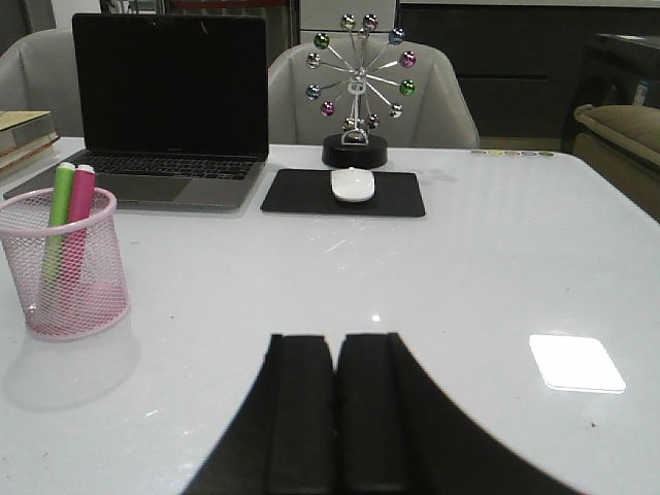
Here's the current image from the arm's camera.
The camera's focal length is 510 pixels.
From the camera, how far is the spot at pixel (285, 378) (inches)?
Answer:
3.9 in
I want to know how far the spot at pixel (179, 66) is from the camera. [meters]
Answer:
0.781 m
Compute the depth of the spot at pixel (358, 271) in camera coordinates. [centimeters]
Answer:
50.7 cm
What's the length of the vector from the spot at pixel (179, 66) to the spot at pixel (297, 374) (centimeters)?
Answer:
77.0 cm
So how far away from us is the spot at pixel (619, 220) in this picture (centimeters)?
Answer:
62.6 cm
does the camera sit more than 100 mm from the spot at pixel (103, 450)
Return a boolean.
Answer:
true
